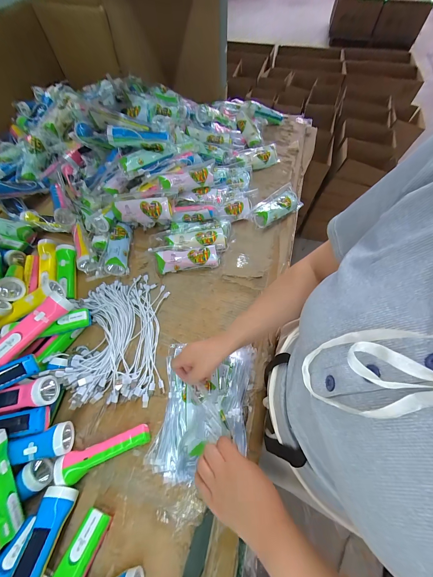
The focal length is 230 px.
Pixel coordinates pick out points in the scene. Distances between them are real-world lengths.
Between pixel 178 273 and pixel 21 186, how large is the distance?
24.54 inches

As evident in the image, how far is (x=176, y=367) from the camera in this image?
423mm

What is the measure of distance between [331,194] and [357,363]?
4.734ft

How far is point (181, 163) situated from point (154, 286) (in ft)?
1.24

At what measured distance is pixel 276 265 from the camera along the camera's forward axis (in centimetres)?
66.6

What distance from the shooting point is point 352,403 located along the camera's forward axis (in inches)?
6.89

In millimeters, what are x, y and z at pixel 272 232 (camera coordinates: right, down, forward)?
(176, -177, 712)

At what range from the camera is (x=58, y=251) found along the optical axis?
0.63 meters

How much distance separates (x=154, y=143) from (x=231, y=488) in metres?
0.76

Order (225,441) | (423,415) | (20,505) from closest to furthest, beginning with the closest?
(423,415) < (225,441) < (20,505)

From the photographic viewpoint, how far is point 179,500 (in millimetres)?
417

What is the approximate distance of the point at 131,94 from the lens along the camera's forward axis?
0.70 meters

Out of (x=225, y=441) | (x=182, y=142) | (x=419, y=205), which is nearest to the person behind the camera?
(x=419, y=205)

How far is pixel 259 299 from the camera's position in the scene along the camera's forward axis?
40.8 centimetres

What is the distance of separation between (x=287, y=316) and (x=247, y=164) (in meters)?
0.61

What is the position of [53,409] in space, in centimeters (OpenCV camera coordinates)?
(-32.8, 24.4, 45.4)

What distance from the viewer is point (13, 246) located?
655 millimetres

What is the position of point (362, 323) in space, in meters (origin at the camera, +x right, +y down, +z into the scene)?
(0.117, 0.028, 0.182)

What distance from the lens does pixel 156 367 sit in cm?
51.5

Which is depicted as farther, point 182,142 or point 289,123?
point 289,123

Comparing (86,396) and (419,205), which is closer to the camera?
(419,205)

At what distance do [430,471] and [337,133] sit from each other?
1.64m
